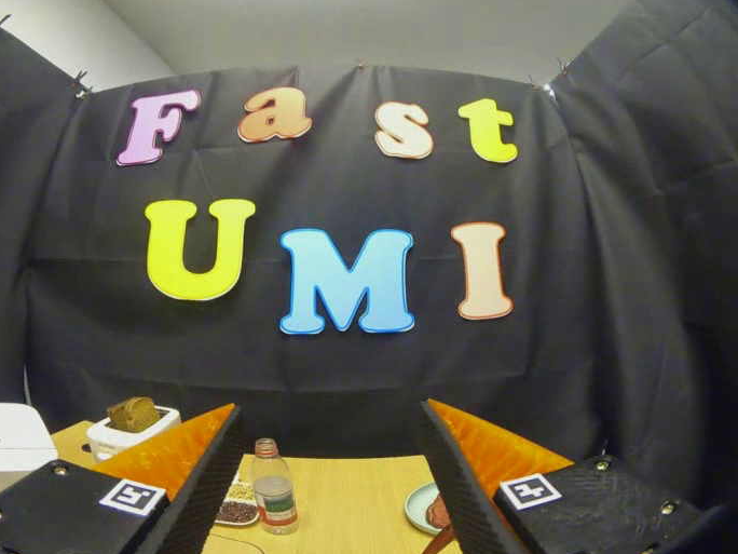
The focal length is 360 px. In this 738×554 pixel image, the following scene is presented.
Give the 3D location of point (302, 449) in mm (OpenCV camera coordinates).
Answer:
(-176, 572, 883)

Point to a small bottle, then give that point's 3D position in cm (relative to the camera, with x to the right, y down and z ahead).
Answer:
[275, 488], at (-12.2, 35.0, 40.2)

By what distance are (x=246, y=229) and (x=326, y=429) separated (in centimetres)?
69.3

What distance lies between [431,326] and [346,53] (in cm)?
266.7

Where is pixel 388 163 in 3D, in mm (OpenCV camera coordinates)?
(70, -403, 1046)

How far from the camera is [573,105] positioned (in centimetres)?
96.1

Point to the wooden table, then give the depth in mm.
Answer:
(336, 525), 452 mm

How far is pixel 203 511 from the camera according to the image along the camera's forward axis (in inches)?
2.88

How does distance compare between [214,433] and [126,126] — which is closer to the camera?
[214,433]

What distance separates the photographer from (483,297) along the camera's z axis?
38.98 inches

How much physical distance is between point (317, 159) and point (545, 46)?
2.50 meters

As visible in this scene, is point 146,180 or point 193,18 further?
point 193,18

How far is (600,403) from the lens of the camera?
75.1 cm

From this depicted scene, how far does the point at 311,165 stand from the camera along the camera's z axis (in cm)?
100.6

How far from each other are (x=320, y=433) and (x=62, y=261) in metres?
1.04

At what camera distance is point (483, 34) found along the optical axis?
6.365ft

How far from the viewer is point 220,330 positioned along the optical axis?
2.953 feet

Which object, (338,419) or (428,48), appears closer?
(338,419)

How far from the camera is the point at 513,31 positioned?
6.048 feet
